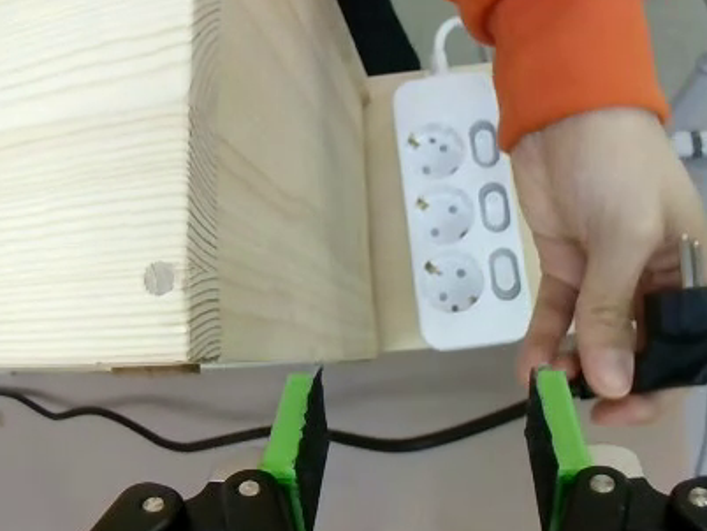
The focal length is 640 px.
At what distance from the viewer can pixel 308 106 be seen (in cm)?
27.2

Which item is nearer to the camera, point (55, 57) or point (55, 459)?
point (55, 57)

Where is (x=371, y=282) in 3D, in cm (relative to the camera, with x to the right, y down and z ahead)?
(1.2, 1.1, 42.9)

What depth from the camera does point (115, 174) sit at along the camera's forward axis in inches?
5.98

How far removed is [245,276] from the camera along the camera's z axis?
17.9cm

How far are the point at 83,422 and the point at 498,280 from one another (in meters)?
0.375

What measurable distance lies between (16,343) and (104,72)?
0.247ft

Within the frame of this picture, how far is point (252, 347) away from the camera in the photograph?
181mm

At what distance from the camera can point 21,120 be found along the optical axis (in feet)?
0.528

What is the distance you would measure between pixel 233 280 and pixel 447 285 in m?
0.233

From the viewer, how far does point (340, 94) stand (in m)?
0.348

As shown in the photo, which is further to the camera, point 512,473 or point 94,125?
point 512,473

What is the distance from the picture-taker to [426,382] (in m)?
0.466

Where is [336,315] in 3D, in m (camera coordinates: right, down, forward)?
(-0.008, 0.024, 0.300)

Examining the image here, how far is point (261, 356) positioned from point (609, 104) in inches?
6.12

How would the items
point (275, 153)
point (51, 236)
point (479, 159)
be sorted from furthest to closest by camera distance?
point (479, 159), point (275, 153), point (51, 236)

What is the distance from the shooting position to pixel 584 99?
8.86 inches

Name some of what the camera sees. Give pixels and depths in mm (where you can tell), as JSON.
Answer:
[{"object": "power strip", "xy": [459, 215], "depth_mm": 389}, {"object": "cable", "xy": [115, 421]}]
